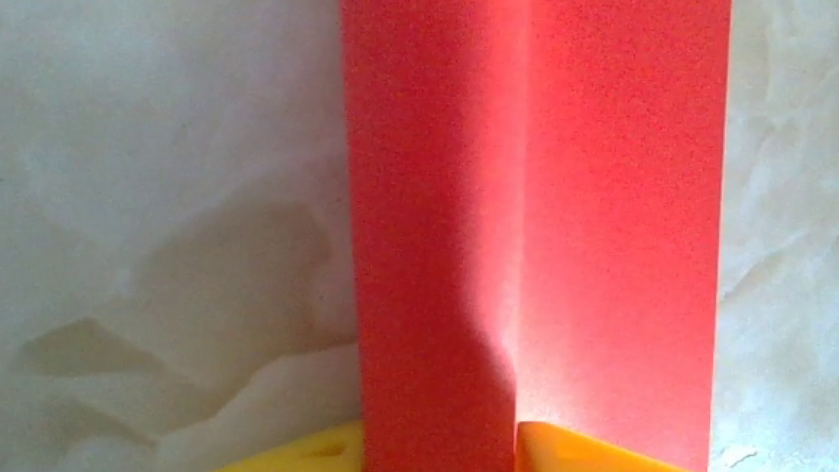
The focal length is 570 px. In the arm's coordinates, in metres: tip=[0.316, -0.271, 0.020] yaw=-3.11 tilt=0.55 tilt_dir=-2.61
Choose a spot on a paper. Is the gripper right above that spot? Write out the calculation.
Paper: pixel (572, 178)
Spot straight below the gripper: (451, 448)
Error right in the picture ~ 0.022 m
Error up in the picture ~ 0.043 m
Picture right, in the arm's axes = (cos(yaw), sin(yaw)) = (cos(-3.11), sin(-3.11)) = (-1.000, -0.032)
Picture up, in the arm's axes = (-sin(yaw), cos(yaw)) = (0.032, -1.000)
Move = error right * picture right + error up * picture up = 0.022 * (-1.000, -0.032) + 0.043 * (0.032, -1.000) = (-0.021, -0.044) m
New position = tip + move = (0.316, -0.271) + (-0.021, -0.044) = (0.295, -0.315) m
Distance to move = sqrt((-0.021)**2 + (-0.044)**2) = 0.049 m
Lined up (within 0.02 m)? 0.049 >= 0.02, so no
